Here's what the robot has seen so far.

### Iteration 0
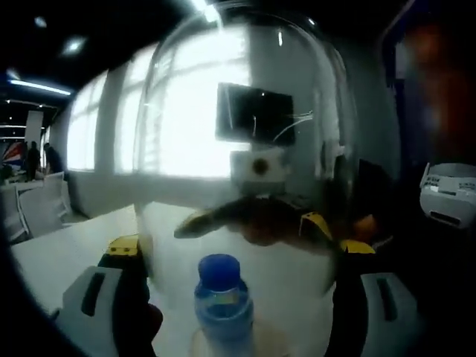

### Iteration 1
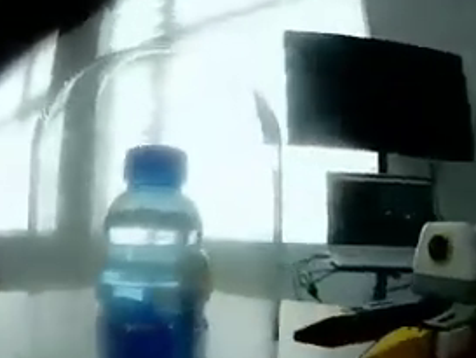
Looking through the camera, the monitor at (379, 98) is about 1.08 metres away.
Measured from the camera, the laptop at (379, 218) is 1.08 metres away.
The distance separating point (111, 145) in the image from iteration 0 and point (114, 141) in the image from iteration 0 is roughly 0.10 metres.
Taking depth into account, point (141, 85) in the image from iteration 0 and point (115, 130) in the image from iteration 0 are 0.70 metres apart.
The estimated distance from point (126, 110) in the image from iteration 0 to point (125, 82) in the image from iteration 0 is 0.51 metres.
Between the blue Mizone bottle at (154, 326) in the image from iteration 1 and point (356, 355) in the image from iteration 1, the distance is 0.46 metres.
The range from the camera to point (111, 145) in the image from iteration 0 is 1.57 metres.
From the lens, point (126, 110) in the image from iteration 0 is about 1.51 metres away.
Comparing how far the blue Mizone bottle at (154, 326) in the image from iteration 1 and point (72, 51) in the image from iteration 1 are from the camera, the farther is point (72, 51) in the image from iteration 1.
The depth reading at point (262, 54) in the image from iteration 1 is 1.74 metres.
